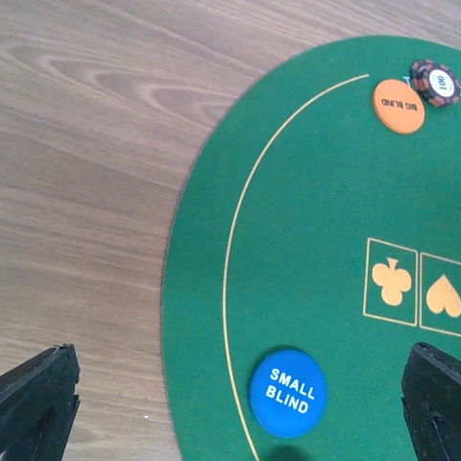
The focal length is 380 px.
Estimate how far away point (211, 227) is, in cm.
23.6
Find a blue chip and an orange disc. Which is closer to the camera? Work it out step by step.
Blue chip: at (287, 384), depth ≈ 21.9 cm
Orange disc: at (398, 105), depth ≈ 30.8 cm
Comparison: 21.9 < 30.8
Closer: blue chip
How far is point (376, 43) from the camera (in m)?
0.324
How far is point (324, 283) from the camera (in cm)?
24.8
